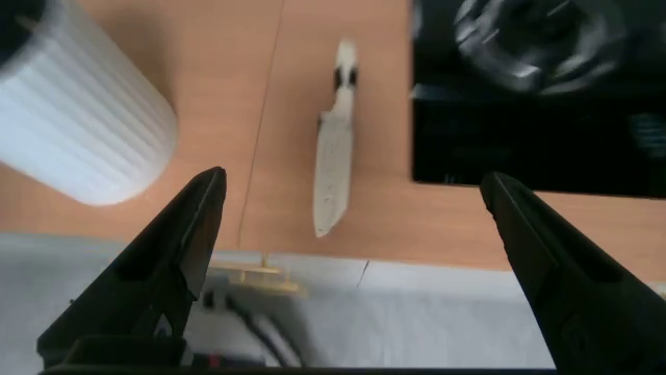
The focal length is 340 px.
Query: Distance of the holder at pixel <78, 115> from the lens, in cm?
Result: ~28.1 cm.
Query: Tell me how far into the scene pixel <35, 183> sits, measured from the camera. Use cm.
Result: ~42.2 cm.
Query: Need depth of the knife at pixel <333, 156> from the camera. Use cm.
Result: ~41.4 cm.
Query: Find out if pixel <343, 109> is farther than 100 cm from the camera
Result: No.
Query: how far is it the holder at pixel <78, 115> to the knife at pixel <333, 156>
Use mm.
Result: ~252 mm.
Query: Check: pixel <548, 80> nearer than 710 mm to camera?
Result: Yes.
